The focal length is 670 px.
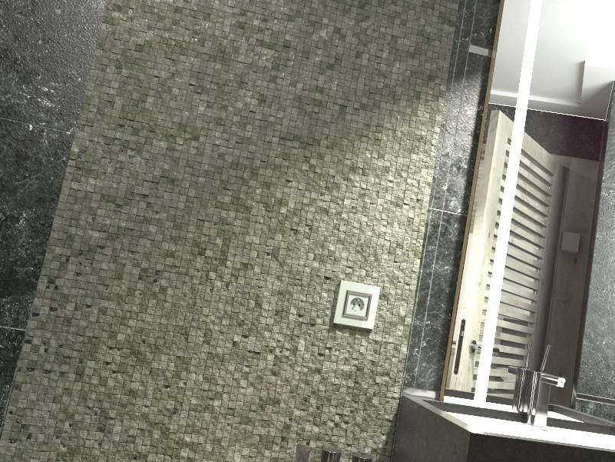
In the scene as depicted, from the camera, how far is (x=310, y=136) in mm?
2064

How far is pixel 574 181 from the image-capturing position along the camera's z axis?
82.5 inches

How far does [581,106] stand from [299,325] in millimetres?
1168

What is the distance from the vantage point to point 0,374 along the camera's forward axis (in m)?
1.92

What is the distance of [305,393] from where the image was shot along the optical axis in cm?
198

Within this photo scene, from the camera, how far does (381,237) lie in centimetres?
206

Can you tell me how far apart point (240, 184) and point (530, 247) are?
3.01ft

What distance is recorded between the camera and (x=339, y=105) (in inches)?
82.2

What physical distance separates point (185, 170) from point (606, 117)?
1.37 m

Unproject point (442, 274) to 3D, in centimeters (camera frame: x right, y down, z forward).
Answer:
(42, 14, 207)

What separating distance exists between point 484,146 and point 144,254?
1.07 meters

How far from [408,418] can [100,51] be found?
137cm

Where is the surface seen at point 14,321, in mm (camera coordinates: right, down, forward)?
(-767, 240, 1936)

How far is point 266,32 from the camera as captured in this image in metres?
2.09

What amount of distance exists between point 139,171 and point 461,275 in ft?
3.26

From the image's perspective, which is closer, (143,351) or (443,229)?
(143,351)

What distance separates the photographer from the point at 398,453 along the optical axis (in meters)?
1.93

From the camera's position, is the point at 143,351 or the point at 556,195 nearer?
the point at 143,351

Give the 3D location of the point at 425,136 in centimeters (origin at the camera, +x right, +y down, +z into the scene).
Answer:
(38, -30, 211)

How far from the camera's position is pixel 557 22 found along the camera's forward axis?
7.05ft
